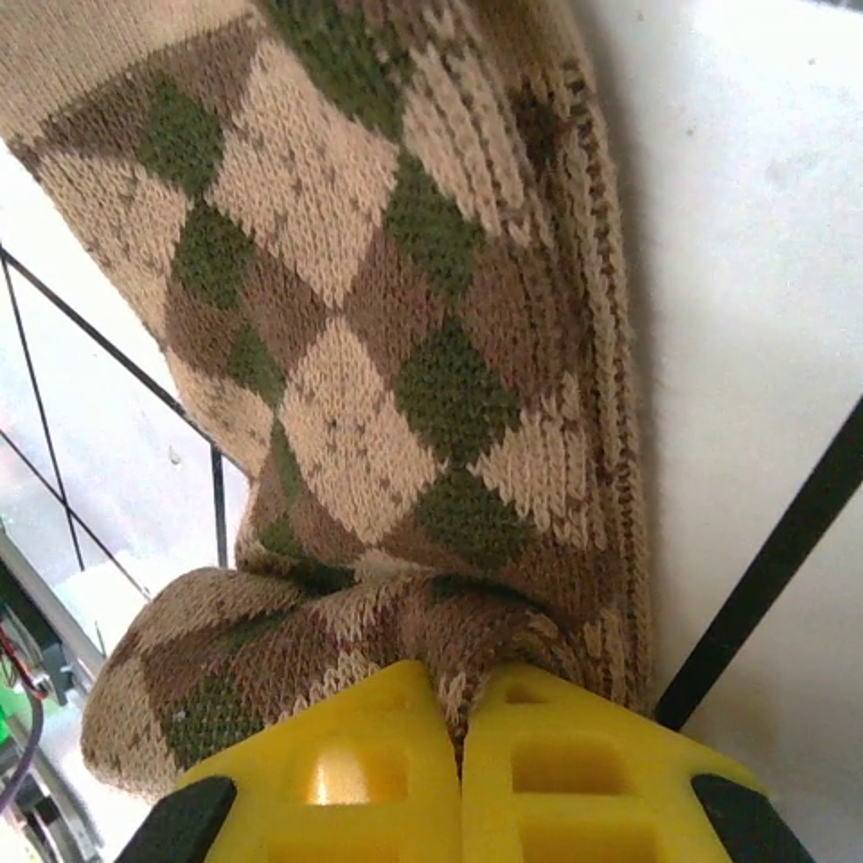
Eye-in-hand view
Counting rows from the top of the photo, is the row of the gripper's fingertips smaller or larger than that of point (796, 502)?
larger
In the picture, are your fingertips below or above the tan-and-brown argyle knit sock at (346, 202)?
below
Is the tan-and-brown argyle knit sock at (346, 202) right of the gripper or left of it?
left
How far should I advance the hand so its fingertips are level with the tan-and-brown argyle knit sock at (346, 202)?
approximately 0.009 m
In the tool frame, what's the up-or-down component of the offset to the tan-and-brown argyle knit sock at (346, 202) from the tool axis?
0.061 m up
